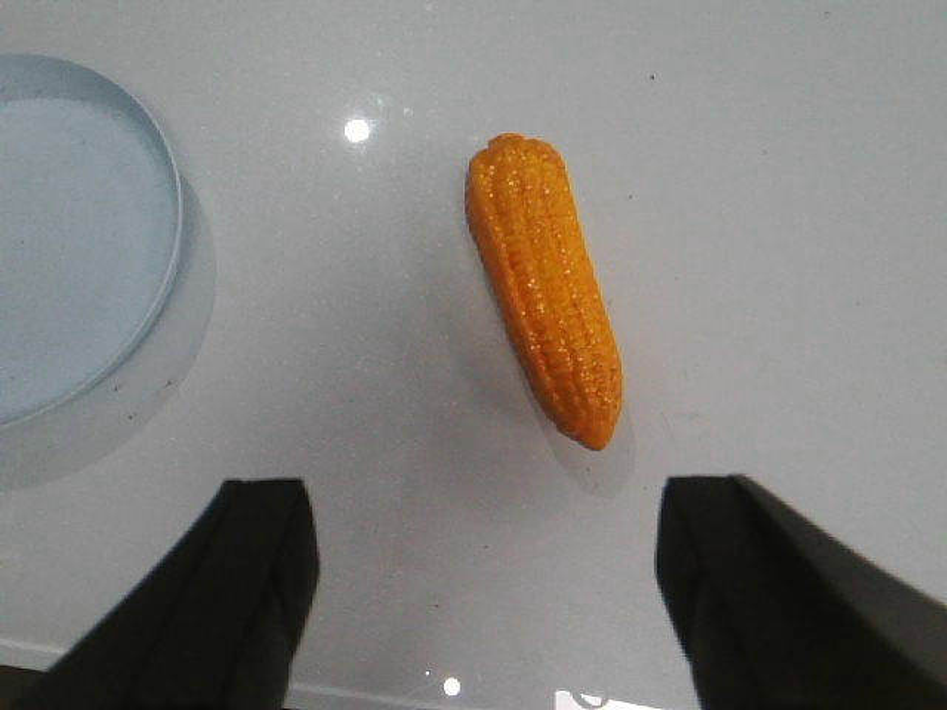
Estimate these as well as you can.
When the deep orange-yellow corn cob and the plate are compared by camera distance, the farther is the plate.
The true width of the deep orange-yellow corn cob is 4.0 centimeters.
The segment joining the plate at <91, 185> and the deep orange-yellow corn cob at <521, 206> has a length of 21.2 centimeters.
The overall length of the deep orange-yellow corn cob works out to 13.5 centimeters.
